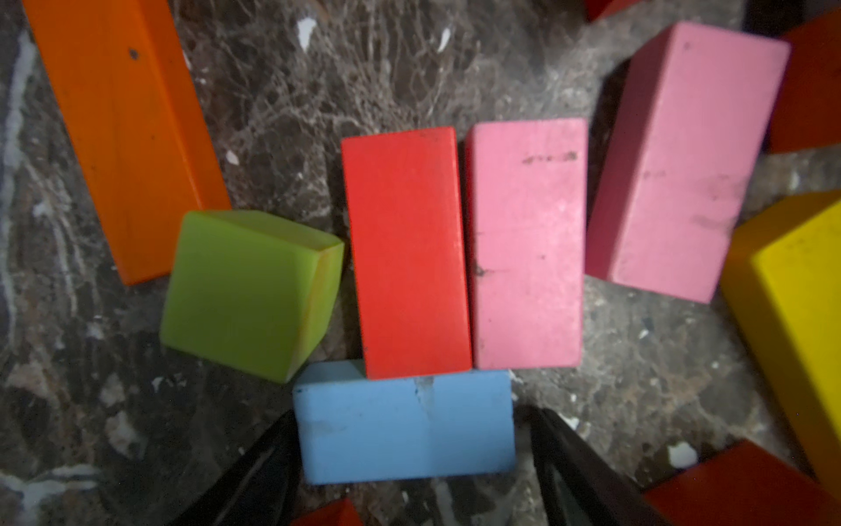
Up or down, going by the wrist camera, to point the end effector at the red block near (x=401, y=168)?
up

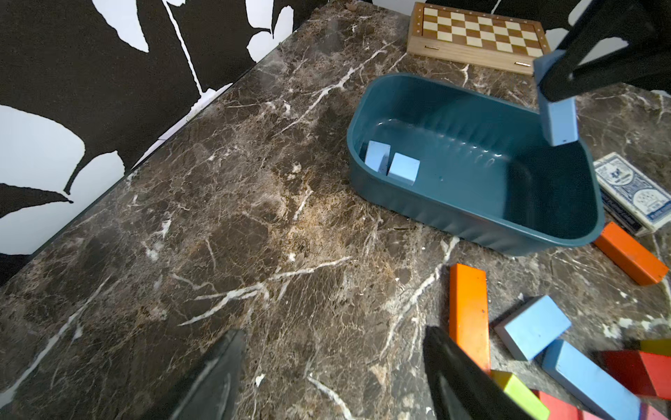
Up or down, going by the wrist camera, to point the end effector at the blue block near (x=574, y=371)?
down

